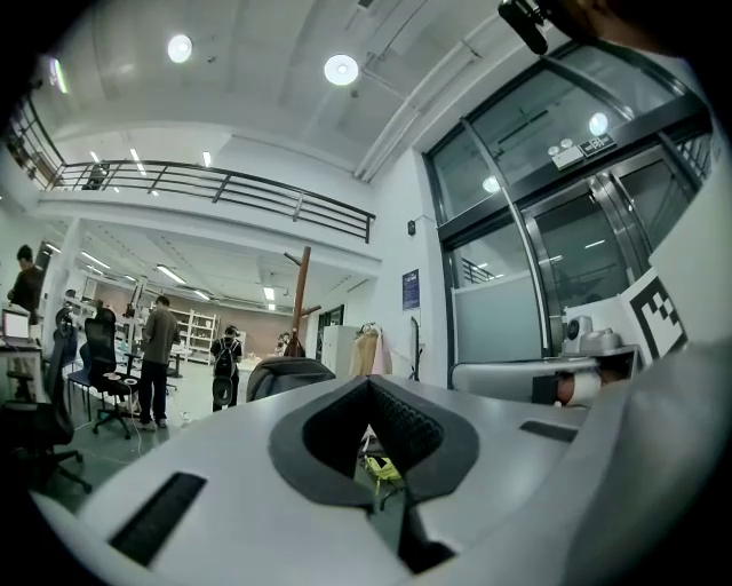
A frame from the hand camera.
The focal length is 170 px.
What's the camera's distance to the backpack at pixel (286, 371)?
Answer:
52.6cm
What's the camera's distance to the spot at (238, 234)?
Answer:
190.2cm
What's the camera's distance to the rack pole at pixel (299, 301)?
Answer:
69.1cm
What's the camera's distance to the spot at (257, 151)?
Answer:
250.3cm
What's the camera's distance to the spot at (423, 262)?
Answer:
192.7cm
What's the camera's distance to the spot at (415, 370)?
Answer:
119.6cm
